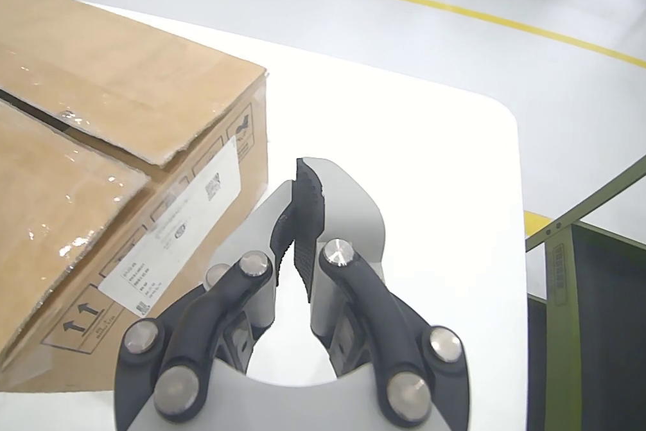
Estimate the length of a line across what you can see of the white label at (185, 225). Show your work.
Physical size ≈ 12.6 cm
Endpoints: (119, 303), (238, 164)
Size in the image = √((238 − 119)² + (303 − 164)²) = 183 px
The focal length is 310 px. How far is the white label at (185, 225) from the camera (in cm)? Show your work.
Depth = focal length × physical size / size in the image = 310 × 12.6 / 183 = 21.3 cm
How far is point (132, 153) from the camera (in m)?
0.174
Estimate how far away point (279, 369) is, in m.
0.264
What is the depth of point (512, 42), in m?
1.748
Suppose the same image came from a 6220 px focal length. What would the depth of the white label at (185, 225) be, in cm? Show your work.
Depth = focal length × physical size / size in the image = 6220 × 12.6 / 183 = 428.3 cm
